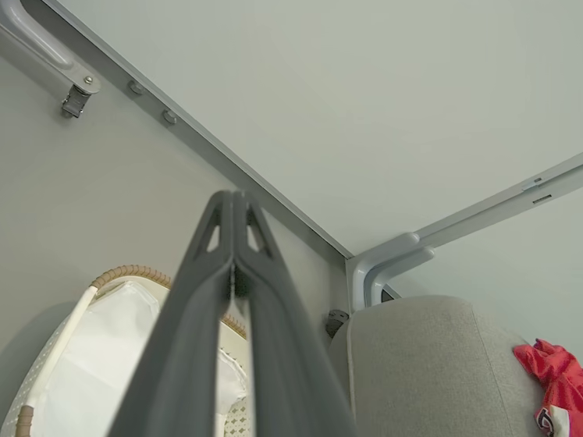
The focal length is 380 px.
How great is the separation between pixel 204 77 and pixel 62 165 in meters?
0.298

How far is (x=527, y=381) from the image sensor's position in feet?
2.036

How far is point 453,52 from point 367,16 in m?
0.154

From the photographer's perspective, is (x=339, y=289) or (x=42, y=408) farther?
(x=339, y=289)

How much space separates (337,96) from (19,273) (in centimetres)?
57.9

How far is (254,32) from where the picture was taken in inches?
24.06

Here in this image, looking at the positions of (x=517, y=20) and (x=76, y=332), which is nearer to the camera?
(x=76, y=332)

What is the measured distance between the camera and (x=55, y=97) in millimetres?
581

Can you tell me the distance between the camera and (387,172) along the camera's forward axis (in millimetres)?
813

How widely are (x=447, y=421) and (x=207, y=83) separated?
0.643m

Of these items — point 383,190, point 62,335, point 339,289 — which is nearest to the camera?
point 62,335

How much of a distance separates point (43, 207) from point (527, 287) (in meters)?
1.088

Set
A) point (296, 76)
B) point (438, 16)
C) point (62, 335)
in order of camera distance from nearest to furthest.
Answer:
point (62, 335), point (438, 16), point (296, 76)

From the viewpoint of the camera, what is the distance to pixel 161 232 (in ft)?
2.120

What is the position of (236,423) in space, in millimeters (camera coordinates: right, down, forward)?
(-70, 263, 503)

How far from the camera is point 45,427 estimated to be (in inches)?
13.27

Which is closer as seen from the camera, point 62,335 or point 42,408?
point 62,335

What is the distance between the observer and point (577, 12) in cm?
59.2

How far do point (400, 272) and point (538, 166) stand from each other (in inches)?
14.79

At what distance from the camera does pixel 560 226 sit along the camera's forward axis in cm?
89.7

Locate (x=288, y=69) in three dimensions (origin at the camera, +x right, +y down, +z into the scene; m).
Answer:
(-0.004, -0.263, 0.659)

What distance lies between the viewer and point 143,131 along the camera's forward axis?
0.713m

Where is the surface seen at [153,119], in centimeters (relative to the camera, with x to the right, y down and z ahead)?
(-28.8, -20.8, 75.3)
